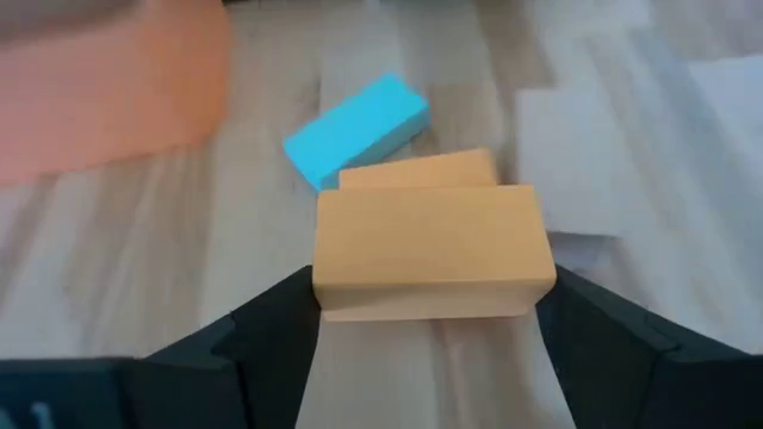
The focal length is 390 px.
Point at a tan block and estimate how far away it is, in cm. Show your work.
Pixel: (433, 252)
Opposite edges: (315, 256), (550, 250)
Apparent size = sqrt((550 - 315)^2 + (256 - 250)^2) = 235 px
True size ≈ 6.2 cm
Depth = focal length * true size / apparent size = 390 * 6.2 / 235 = 10.3 cm
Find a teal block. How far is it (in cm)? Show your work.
Pixel: (366, 126)
Opposite edges: (300, 170), (417, 95)
Apparent size = sqrt((417 - 300)^2 + (170 - 95)^2) = 139 px
True size ≈ 6.2 cm
Depth = focal length * true size / apparent size = 390 * 6.2 / 139 = 17.4 cm
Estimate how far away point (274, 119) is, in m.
0.20
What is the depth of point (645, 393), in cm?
6.3
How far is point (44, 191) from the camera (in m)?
0.19
